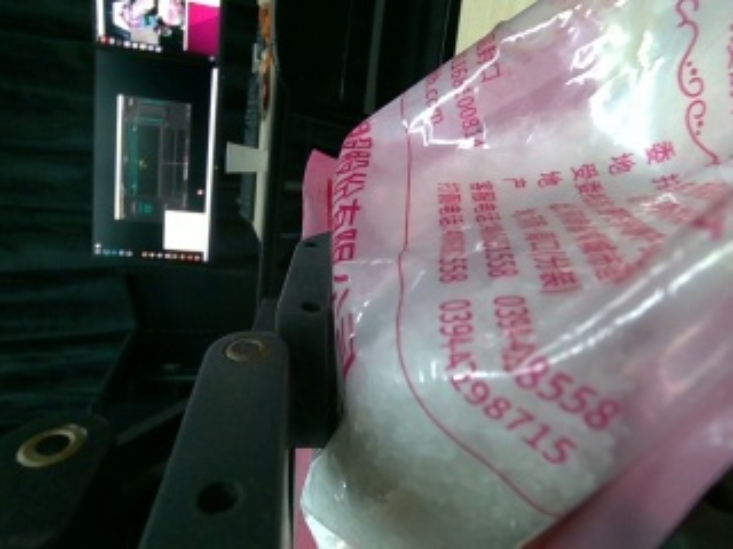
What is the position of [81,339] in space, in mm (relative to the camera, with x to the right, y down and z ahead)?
(-1009, 231, 1753)

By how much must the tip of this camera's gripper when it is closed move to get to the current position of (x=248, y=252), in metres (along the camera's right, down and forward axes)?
(-0.406, -0.075, 1.559)

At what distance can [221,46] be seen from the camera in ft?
4.855

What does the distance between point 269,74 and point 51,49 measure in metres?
0.909

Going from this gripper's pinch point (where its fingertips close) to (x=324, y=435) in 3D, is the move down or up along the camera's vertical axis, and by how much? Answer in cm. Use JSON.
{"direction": "down", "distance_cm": 2.4}

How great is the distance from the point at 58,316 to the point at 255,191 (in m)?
0.946

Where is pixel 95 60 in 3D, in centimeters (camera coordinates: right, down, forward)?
(-78.9, -62.2, 143.9)

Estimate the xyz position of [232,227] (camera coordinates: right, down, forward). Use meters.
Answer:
(-0.444, -0.155, 1.650)

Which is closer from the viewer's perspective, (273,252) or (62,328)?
(273,252)

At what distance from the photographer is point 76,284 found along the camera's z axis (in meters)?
1.723

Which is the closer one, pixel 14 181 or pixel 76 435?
pixel 76 435

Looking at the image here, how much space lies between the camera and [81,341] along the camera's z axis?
1.754 metres

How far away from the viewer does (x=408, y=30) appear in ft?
3.811

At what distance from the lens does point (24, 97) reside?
1597 mm

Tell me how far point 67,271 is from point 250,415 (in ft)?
6.359

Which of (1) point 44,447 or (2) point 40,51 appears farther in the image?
(2) point 40,51

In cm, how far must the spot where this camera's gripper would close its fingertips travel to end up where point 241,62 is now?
160.0

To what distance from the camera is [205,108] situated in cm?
150.4

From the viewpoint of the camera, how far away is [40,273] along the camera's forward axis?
170.2 centimetres

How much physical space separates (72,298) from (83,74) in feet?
2.467

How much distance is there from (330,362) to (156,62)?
1632 millimetres

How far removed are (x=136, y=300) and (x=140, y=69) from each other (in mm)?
760

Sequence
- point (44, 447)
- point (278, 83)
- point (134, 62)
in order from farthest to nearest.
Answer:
point (134, 62), point (278, 83), point (44, 447)

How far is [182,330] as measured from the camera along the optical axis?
178.0cm

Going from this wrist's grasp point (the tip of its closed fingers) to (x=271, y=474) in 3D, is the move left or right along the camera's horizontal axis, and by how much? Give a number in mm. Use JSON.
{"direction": "left", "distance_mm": 21}

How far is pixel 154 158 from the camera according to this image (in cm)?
151.0

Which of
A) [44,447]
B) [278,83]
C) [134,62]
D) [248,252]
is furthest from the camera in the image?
[248,252]
